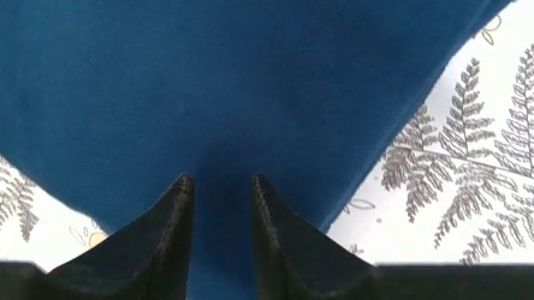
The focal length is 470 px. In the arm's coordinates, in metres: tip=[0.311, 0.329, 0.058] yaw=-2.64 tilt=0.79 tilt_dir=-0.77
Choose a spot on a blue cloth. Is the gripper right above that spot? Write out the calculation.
Blue cloth: pixel (141, 7)
Where the gripper would land: (233, 174)
Error right in the picture ≈ -0.031 m
Error up in the picture ≈ 0.057 m
Picture right, in the arm's axes = (cos(yaw), sin(yaw)) = (cos(-2.64), sin(-2.64)) = (-0.877, -0.481)
Picture up, in the arm's axes = (-sin(yaw), cos(yaw)) = (0.481, -0.877)
Move = error right * picture right + error up * picture up = -0.031 * (-0.877, -0.481) + 0.057 * (0.481, -0.877) = (0.055, -0.035) m
New position = tip + move = (0.311, 0.329) + (0.055, -0.035) = (0.366, 0.294) m
Length of the move = sqrt(0.055^2 + (-0.035)^2) = 0.065 m
Lined up (within 0.02 m)? 0.065 >= 0.02, so no
